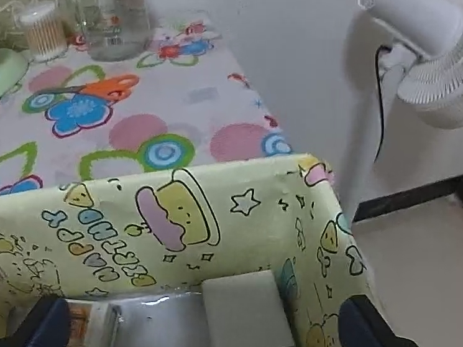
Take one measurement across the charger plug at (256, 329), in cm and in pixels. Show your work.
True span ≈ 3.9 cm
Edge pixels: (210, 338), (289, 323)
Span in the image = √((289 - 210)² + (338 - 323)²) = 80 px
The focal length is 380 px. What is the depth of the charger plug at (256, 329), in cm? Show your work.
Distance = focal length × true span / span in the image = 380 × 3.9 / 80 = 18.5 cm
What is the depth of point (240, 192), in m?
0.165
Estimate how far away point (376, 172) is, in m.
0.993
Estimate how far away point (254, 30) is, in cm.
60.4
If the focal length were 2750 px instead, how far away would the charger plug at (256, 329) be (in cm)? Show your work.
Distance = focal length × true span / span in the image = 2750 × 3.9 / 80 = 134.1 cm
